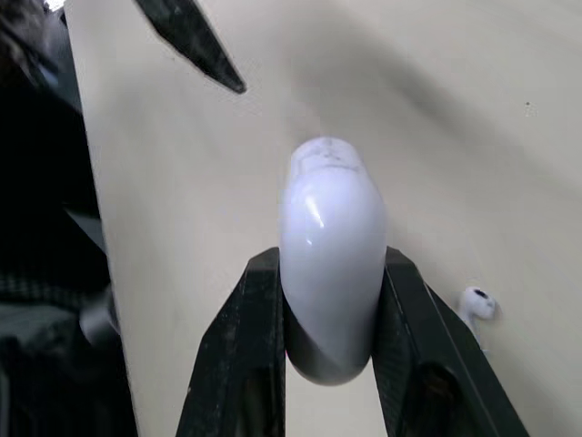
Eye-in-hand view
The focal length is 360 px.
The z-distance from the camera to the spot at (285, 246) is 2.6 in.
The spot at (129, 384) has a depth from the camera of 10.1 in.
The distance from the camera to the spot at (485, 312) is 7.1 in.
